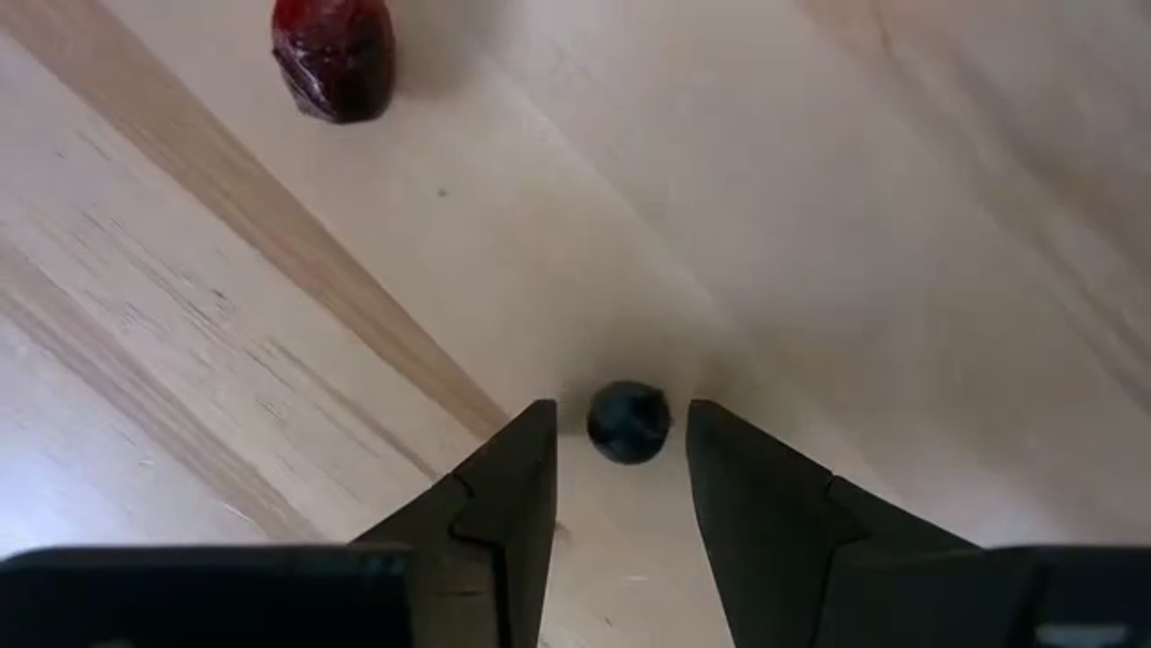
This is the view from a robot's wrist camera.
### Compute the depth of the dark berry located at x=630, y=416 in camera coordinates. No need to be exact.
0.11 m

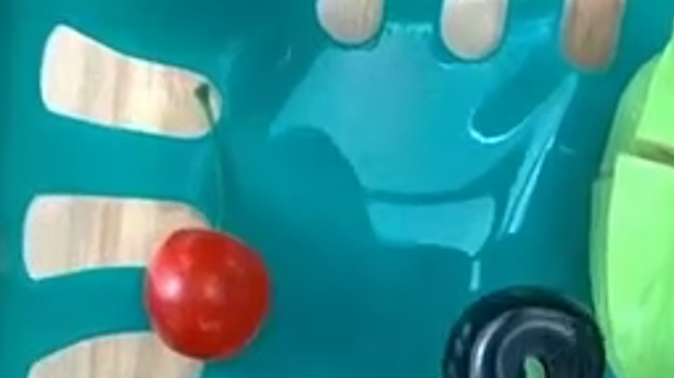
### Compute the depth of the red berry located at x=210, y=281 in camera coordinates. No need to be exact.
0.16 m

